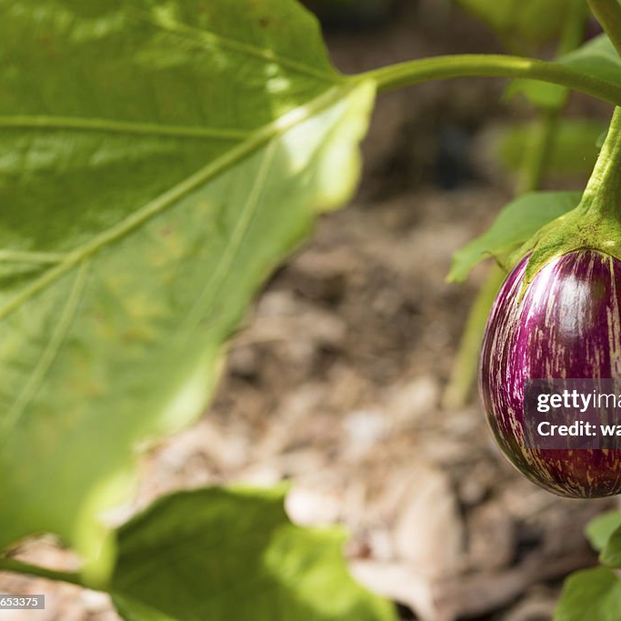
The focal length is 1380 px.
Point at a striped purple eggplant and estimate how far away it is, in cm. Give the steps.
Location: (594, 347)
Edges: (556, 493), (611, 256)
Size in pixels = sqrt((611 - 556)**2 + (493 - 256)**2) = 243 px
Physical size ~ 7.5 cm
Distance = focal length * physical size / size in pixels = 1380 * 7.5 / 243 = 42.6 cm
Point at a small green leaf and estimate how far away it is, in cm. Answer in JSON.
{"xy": [605, 55], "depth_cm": 50.9}
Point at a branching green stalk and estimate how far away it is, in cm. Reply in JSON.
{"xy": [502, 71], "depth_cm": 44.2}
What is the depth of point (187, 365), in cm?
38.9
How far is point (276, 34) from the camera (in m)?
0.449
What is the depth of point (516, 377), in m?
0.430
